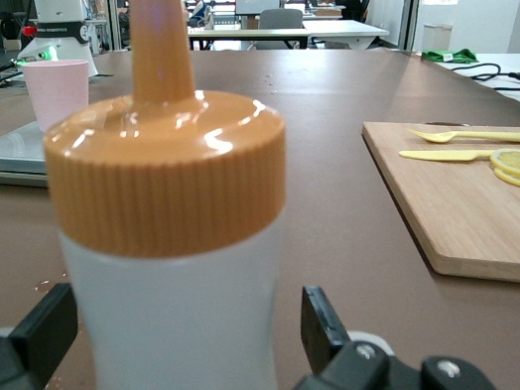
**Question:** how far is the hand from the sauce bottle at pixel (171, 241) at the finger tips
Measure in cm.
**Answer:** 9.1

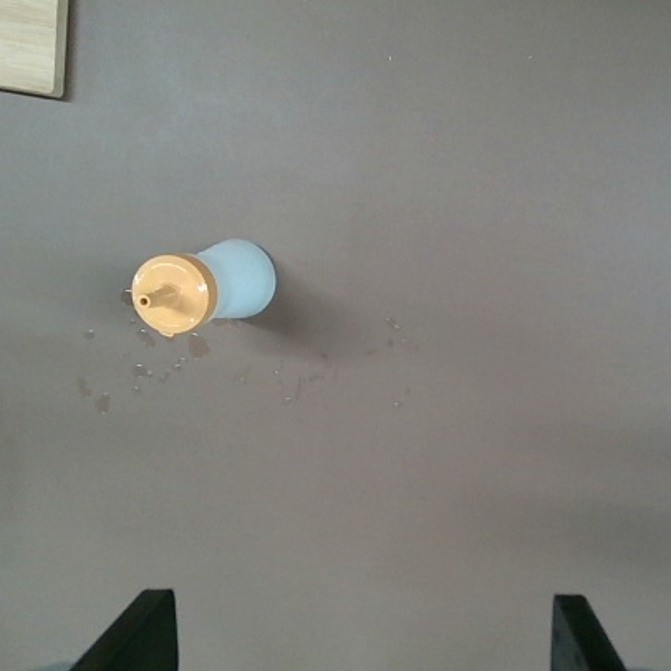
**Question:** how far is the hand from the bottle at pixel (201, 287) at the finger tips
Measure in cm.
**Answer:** 31.7

